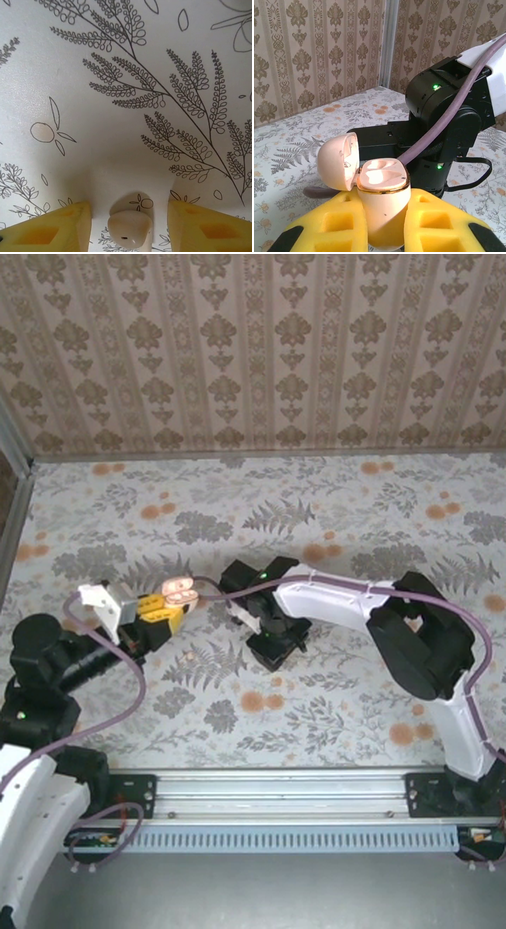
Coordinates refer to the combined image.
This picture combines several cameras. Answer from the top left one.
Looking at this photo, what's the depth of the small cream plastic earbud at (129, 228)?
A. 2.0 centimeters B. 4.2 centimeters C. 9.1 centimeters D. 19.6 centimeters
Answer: C. 9.1 centimeters
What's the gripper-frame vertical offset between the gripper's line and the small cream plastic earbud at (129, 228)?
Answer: 0.5 centimeters down
